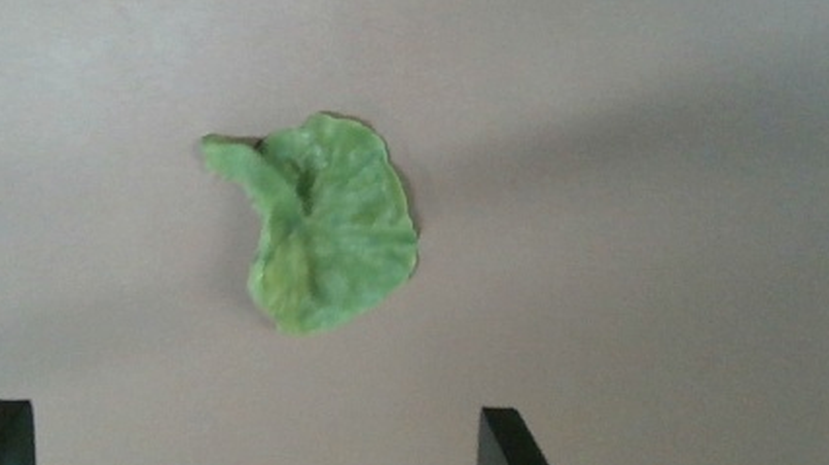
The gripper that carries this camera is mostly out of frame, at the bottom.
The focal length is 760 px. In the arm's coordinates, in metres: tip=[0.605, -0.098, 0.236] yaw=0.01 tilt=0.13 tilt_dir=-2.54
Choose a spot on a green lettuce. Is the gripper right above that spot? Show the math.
Green lettuce: at (335, 248)
Where the gripper would land: (333, 209)
Gap right in the image ≈ 0.001 m
Gap up in the image ≈ -0.021 m
Image right, in the arm's axes = (cos(yaw), sin(yaw)) = (cos(0.01), sin(0.01)) = (1.000, 0.010)
Image up, in the arm's axes = (-sin(yaw), cos(yaw)) = (-0.010, 1.000)
Move = gap right · image right + gap up · image up = 0.001 · (1.000, 0.010) + (-0.021) · (-0.010, 1.000) = (0.001, -0.021) m
Target = tip + move = (0.605, -0.098) + (0.001, -0.021) = (0.606, -0.119) m
Length of the move = √(0.001² + (-0.021)²) = 0.021 m
Lined up (within 0.02 m)? 0.021 ≥ 0.02, so no
